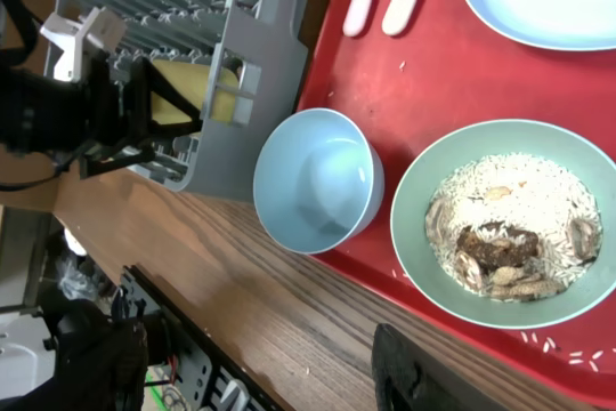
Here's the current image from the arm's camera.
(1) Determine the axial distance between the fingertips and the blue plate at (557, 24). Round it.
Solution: About 7 inches, forward only.
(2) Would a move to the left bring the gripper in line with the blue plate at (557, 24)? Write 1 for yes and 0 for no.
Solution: 0
